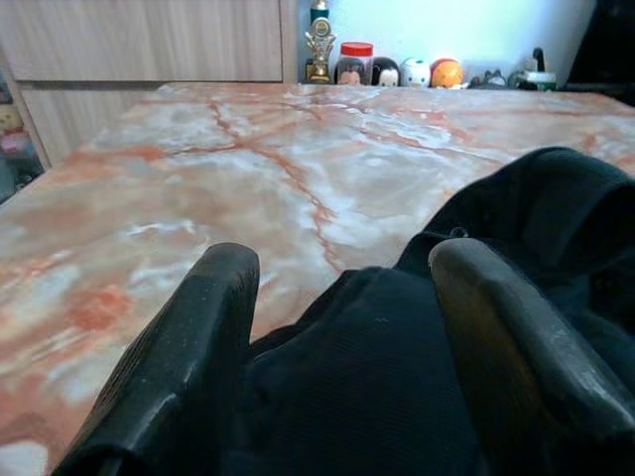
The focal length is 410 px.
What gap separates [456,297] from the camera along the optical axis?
90 millimetres

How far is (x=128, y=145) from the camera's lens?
1.701ft

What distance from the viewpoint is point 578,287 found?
0.18 meters

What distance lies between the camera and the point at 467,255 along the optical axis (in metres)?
0.09

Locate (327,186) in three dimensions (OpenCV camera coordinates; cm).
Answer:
(1.0, -5.2, 41.4)

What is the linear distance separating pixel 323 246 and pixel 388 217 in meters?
0.07

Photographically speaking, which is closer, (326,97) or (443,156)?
(443,156)

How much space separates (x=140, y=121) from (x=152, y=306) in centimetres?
42.7

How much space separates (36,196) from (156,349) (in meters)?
0.43

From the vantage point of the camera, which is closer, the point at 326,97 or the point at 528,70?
the point at 326,97

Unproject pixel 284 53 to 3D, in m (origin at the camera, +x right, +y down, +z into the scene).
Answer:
(-0.068, -0.368, 0.802)

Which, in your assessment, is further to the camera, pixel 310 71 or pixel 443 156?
pixel 310 71

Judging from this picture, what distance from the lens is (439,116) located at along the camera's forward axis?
24.37 inches

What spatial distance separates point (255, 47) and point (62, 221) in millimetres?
573

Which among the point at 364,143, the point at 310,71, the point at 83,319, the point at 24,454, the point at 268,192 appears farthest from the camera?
the point at 310,71

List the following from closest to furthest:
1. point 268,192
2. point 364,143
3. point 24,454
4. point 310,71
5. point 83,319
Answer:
point 24,454 < point 83,319 < point 268,192 < point 364,143 < point 310,71

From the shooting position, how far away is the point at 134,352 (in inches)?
2.48

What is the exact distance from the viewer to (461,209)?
0.23 metres

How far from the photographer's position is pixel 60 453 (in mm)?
194

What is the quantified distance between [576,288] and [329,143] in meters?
0.38

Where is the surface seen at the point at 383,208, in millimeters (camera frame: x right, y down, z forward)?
(60, -27, 376)

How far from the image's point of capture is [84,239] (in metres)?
0.34

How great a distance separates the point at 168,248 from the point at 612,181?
293 millimetres
